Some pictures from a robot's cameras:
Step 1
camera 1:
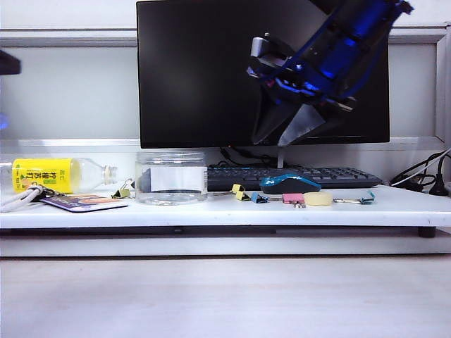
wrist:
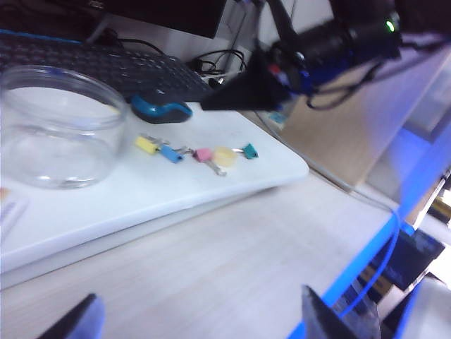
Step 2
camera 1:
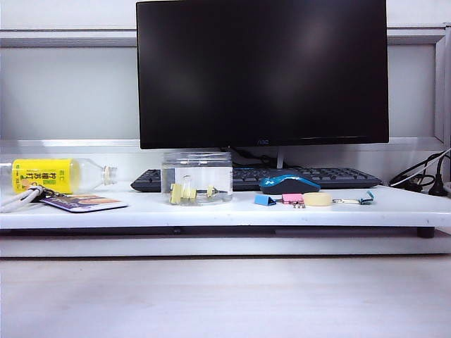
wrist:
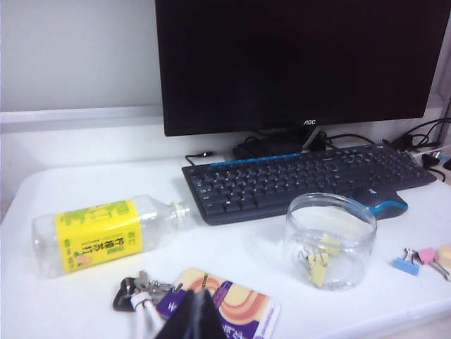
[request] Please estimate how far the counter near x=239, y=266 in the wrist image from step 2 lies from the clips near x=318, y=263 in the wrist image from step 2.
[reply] 9.3 centimeters
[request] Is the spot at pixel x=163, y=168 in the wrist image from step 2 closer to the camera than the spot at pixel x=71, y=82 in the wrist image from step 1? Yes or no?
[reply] No
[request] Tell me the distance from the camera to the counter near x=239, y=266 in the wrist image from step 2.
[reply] 38.1 centimeters
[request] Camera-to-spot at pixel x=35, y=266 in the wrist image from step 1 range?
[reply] 23.7 centimeters
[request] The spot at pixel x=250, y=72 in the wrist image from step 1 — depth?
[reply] 31.4 centimeters
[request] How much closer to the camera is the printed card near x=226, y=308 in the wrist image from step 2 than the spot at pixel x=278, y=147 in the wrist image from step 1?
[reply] 24.3 centimeters
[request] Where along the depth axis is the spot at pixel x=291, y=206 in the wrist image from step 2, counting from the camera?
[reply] 38.2 centimeters
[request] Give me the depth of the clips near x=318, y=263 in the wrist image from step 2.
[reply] 34.8 centimeters
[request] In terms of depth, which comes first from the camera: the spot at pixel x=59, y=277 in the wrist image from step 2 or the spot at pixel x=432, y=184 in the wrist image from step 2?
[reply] The spot at pixel x=59, y=277 in the wrist image from step 2
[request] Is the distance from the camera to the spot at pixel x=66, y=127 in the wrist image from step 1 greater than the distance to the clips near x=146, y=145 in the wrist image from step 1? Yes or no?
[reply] No
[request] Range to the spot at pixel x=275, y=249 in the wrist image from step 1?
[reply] 41.3 centimeters
